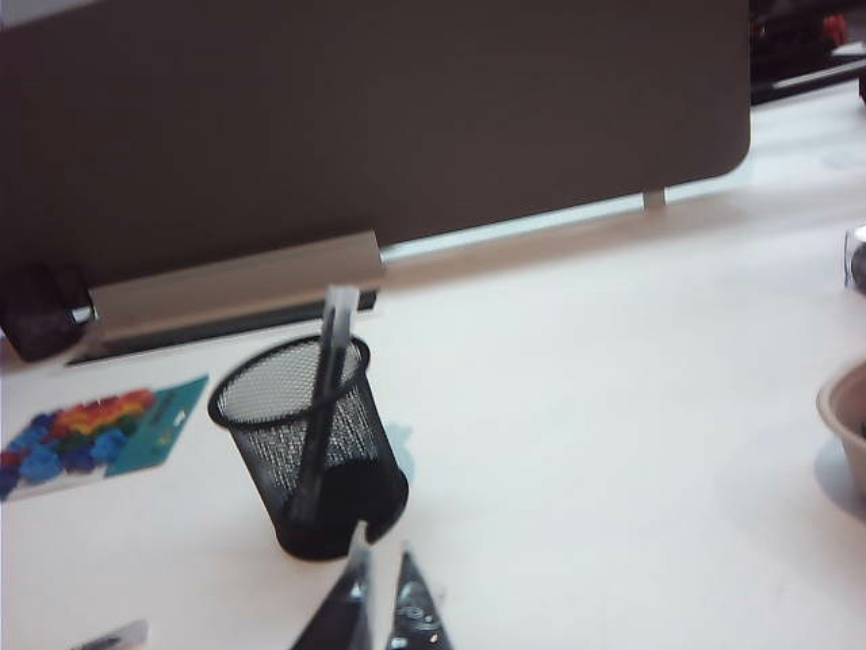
**my fingertips and the bowl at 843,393, less than 25 in apart?**
Yes

**Are the gripper fingertips closer than 20 in to the pen container at 263,402?**
Yes

